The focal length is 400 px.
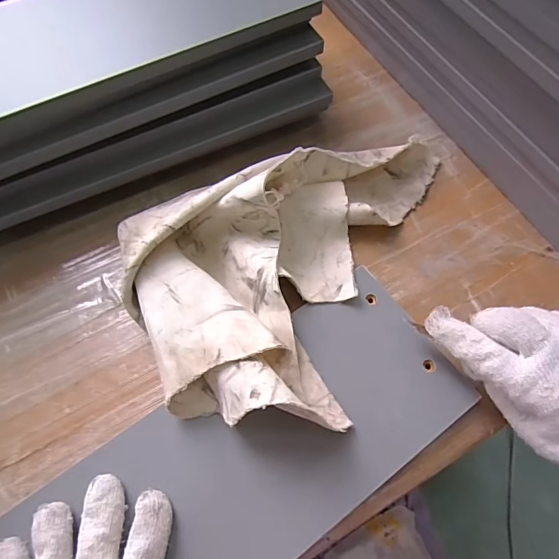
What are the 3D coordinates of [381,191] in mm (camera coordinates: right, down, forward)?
(94, -81, 367)

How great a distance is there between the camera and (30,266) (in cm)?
33.9

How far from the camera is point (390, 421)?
0.277 meters

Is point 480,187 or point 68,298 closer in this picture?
point 68,298

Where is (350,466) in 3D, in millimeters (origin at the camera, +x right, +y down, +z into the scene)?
(47, 125, 266)

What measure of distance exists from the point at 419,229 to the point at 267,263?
0.146 metres

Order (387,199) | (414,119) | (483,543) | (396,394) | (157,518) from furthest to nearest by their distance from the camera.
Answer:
(483,543) → (414,119) → (387,199) → (396,394) → (157,518)

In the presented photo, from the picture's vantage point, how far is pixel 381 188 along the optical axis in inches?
14.51

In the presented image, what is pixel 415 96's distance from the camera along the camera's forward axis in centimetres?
41.7

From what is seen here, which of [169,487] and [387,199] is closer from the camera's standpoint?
[169,487]

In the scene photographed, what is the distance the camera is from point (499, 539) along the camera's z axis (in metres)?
0.928

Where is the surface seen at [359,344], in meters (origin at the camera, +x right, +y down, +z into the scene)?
(0.060, 0.048, 0.298)

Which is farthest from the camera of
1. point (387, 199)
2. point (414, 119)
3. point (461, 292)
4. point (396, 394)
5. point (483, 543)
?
point (483, 543)

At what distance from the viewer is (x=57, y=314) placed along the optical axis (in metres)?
0.323

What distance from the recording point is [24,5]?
2.272 feet

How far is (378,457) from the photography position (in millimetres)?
269

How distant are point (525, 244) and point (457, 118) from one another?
134 mm

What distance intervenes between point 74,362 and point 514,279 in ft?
1.178

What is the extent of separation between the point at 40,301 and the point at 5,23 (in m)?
0.625

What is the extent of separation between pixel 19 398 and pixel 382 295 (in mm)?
281

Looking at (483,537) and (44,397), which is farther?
(483,537)

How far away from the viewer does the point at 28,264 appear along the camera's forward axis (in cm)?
34.0

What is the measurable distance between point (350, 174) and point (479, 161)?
5.17 inches
